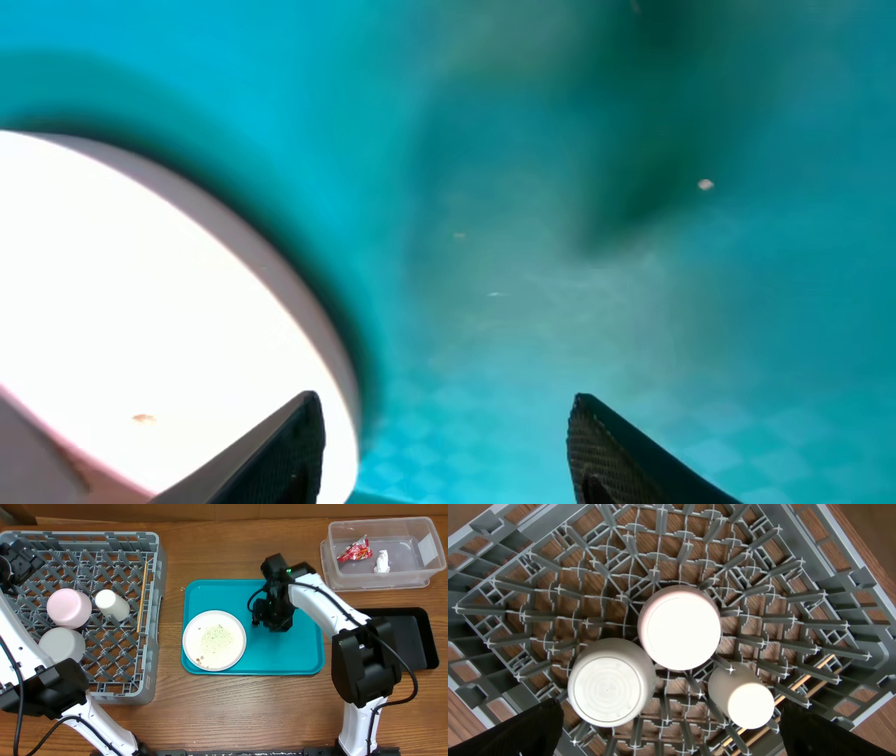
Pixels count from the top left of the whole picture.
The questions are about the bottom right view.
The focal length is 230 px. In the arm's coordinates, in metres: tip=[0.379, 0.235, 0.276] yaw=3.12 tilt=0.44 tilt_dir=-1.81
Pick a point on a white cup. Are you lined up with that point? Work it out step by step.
White cup: pixel (742, 694)
Spot straight below the gripper: (656, 653)
Gap right in the picture ~ 0.102 m
Gap up in the picture ~ -0.047 m
Picture right, in the arm's axes = (cos(yaw), sin(yaw)) = (cos(3.12), sin(3.12)) = (-1.000, 0.022)
Picture up, in the arm's axes = (-sin(yaw), cos(yaw)) = (-0.022, -1.000)
Move = gap right * picture right + gap up * picture up = 0.102 * (-1.000, 0.022) + (-0.047) * (-0.022, -1.000) = (-0.101, 0.049) m
Target = tip + move = (0.379, 0.235) + (-0.101, 0.049) = (0.278, 0.284) m
Length of the move = sqrt((-0.101)**2 + 0.049**2) = 0.112 m
Lined up (within 0.02 m)? 0.112 >= 0.02, so no
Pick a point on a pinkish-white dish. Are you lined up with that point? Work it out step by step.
Pinkish-white dish: pixel (679, 627)
Spot straight below the gripper: (656, 653)
Gap right in the picture ~ 0.027 m
Gap up in the picture ~ 0.032 m
Picture right, in the arm's axes = (cos(yaw), sin(yaw)) = (cos(3.12), sin(3.12)) = (-1.000, 0.022)
Picture up, in the arm's axes = (-sin(yaw), cos(yaw)) = (-0.022, -1.000)
Move = gap right * picture right + gap up * picture up = 0.027 * (-1.000, 0.022) + 0.032 * (-0.022, -1.000) = (-0.028, -0.031) m
Target = tip + move = (0.379, 0.235) + (-0.028, -0.031) = (0.351, 0.204) m
Length of the move = sqrt((-0.028)**2 + (-0.031)**2) = 0.042 m
Lined up (within 0.02 m)? 0.042 >= 0.02, so no
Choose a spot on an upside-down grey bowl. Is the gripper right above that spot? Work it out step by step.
Upside-down grey bowl: pixel (611, 682)
Spot straight below the gripper: (656, 653)
Gap right in the picture ~ -0.054 m
Gap up in the picture ~ -0.036 m
Picture right, in the arm's axes = (cos(yaw), sin(yaw)) = (cos(3.12), sin(3.12)) = (-1.000, 0.022)
Picture up, in the arm's axes = (-sin(yaw), cos(yaw)) = (-0.022, -1.000)
Move = gap right * picture right + gap up * picture up = -0.054 * (-1.000, 0.022) + (-0.036) * (-0.022, -1.000) = (0.055, 0.035) m
Target = tip + move = (0.379, 0.235) + (0.055, 0.035) = (0.434, 0.270) m
Length of the move = sqrt(0.055**2 + 0.035**2) = 0.065 m
Lined up (within 0.02 m)? 0.065 >= 0.02, so no
